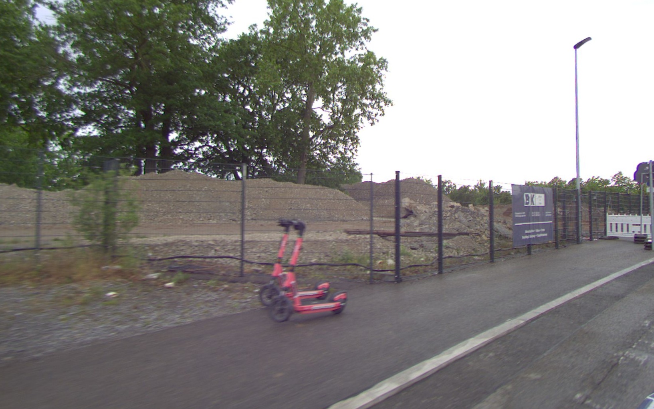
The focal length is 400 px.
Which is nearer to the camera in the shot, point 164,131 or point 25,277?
point 25,277

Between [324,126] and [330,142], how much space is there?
5.60 metres

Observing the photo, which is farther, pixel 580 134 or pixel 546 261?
pixel 580 134

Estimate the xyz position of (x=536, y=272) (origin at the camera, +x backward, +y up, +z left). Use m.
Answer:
(-8.45, -1.40, -4.52)

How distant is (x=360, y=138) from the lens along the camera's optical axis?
123 feet

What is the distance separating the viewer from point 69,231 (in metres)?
7.69

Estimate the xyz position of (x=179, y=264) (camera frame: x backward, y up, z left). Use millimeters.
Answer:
(-8083, -1155, 2953)

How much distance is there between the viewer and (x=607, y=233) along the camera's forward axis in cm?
1784

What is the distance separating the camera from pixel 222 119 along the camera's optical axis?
29.3 m

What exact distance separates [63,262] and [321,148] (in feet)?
101

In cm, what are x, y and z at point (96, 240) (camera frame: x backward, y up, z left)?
(-724, -62, 410)

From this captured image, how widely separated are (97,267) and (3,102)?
36.9m

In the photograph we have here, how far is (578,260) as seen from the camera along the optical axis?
10034mm

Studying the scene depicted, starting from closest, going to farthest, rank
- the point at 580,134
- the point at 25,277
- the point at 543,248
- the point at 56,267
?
the point at 25,277 < the point at 56,267 < the point at 543,248 < the point at 580,134

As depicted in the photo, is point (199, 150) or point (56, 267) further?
point (199, 150)

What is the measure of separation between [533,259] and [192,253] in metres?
8.74

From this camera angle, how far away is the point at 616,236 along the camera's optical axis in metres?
16.9

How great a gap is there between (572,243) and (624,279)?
7.55 metres

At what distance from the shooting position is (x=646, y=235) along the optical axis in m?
15.3

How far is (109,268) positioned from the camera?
7059 millimetres

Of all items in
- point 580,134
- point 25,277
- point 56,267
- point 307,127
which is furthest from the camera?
point 307,127

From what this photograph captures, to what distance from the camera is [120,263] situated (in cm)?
724

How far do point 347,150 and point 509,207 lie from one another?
29.6 metres
